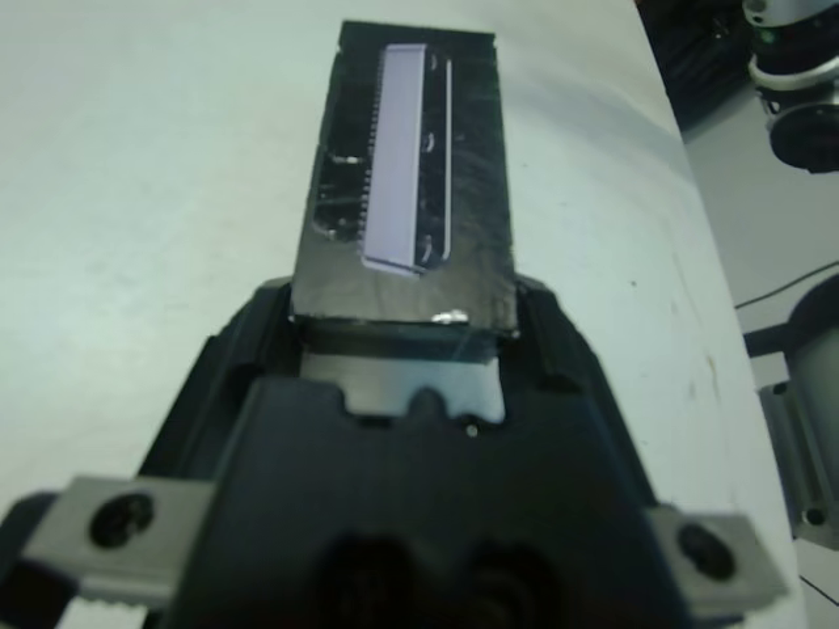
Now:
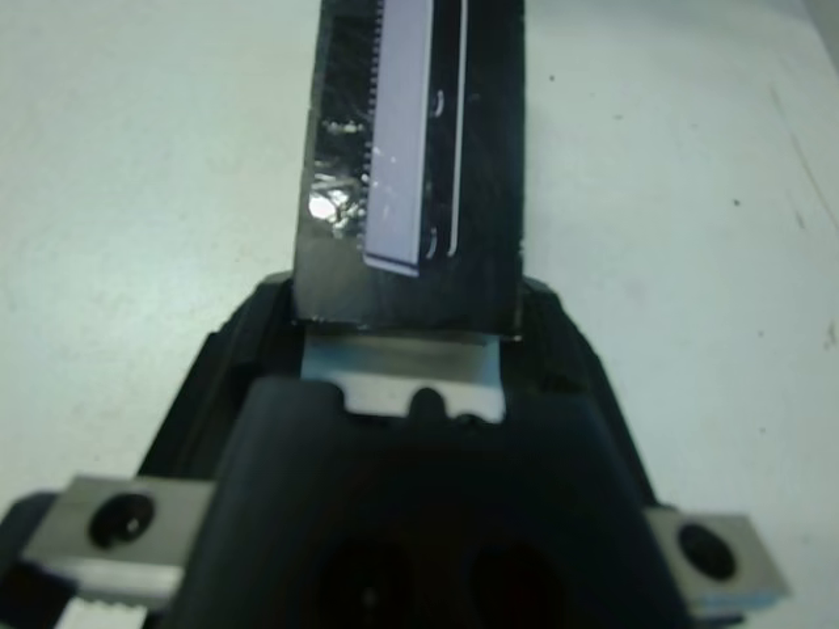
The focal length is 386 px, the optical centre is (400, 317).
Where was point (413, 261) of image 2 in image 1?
moved
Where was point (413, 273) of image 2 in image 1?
moved
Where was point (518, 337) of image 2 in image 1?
on the gripper
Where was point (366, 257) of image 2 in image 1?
moved
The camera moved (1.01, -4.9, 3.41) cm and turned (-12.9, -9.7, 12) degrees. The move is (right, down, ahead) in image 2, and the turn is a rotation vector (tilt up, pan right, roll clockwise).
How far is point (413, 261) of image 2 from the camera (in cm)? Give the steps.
In image 1: it moved, so can't triangulate
Depth by eye ≈ 9.5 cm
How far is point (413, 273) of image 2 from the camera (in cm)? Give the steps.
In image 1: it moved, so can't triangulate
Depth by eye ≈ 9.4 cm
